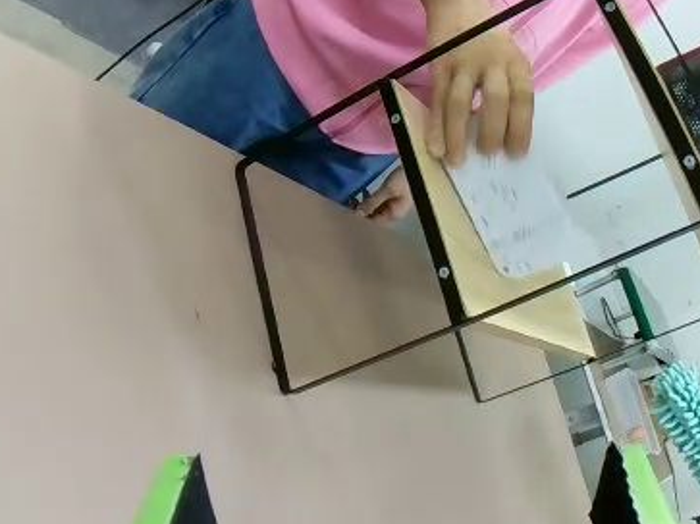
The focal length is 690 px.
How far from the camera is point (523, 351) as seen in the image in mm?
1152

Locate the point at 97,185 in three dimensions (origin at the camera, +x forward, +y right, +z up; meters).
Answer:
(0.447, -0.170, 0.052)

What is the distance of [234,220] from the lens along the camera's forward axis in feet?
1.88

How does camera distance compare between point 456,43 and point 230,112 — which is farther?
point 230,112

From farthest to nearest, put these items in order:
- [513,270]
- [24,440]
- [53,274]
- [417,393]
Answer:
1. [417,393]
2. [513,270]
3. [53,274]
4. [24,440]

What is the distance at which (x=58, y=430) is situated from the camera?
0.33 metres

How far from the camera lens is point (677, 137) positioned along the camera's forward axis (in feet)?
1.31

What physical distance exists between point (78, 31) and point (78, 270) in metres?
1.29

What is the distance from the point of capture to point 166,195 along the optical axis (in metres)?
0.51

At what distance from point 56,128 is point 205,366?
19.0 centimetres

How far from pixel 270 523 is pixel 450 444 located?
0.34 metres

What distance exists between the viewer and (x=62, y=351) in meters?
0.36

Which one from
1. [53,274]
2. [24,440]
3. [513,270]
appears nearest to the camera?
[24,440]

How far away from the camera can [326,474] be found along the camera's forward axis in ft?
1.69

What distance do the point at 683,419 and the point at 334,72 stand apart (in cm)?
58.4

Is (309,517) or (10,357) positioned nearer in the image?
(10,357)

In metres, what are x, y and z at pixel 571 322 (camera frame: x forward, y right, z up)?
(0.754, 0.249, -0.067)

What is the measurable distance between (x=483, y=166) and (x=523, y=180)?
0.03m

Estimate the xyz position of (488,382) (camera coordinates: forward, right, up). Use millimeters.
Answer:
(935, 191, -166)

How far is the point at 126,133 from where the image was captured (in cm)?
50.1

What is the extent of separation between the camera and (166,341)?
1.434 ft

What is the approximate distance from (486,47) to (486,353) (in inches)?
22.04
